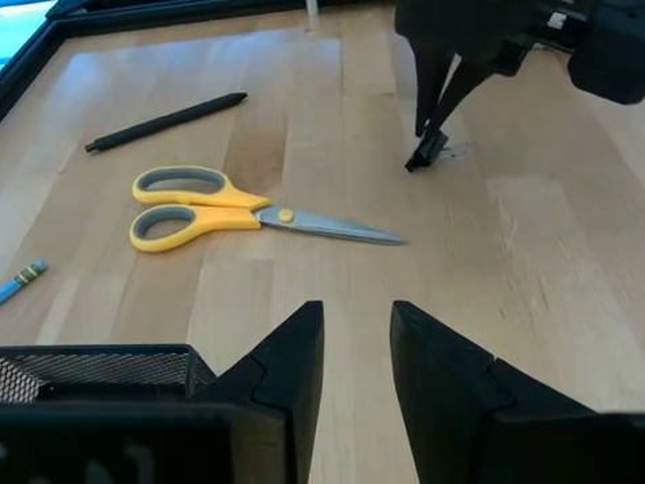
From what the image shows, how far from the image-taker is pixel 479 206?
0.282m

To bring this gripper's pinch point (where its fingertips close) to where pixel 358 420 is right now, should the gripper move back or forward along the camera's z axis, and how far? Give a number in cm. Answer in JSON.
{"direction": "forward", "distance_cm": 9.7}

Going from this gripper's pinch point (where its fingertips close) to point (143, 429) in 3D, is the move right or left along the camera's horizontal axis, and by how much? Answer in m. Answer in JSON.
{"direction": "left", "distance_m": 0.023}

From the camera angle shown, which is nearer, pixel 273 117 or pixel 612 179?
pixel 612 179

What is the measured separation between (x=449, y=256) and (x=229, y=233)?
143 mm

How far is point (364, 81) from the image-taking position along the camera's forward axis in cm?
39.1

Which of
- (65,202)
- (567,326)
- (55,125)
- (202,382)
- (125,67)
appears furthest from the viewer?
(125,67)

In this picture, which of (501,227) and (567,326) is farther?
(501,227)

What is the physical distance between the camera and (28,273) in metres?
0.284

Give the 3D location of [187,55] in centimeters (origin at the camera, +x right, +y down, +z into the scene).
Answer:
(-14.5, -19.9, 46.4)

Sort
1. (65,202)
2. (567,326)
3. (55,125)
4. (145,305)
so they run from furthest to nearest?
1. (55,125)
2. (65,202)
3. (145,305)
4. (567,326)

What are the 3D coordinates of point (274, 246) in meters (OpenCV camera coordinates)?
(-0.031, 0.003, 0.281)

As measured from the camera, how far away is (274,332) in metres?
0.085

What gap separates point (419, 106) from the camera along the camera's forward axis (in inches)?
11.17

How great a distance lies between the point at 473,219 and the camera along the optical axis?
10.85 inches

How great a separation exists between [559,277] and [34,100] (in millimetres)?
502

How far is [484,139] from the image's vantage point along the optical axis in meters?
0.323

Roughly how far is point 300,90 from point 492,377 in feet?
1.198

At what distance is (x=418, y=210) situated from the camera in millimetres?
286

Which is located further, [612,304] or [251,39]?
[251,39]

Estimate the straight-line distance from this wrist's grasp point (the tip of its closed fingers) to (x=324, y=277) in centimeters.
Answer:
15.1

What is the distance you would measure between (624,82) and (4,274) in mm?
383

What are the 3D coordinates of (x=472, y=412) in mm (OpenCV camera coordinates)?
(22, 25, 62)

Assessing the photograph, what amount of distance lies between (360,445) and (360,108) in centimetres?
26.6

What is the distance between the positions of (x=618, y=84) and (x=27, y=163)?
43.0 centimetres

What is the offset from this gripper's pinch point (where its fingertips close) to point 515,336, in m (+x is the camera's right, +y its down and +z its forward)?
(0.090, 0.028, 0.114)

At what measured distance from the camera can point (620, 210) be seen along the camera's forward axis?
267 millimetres
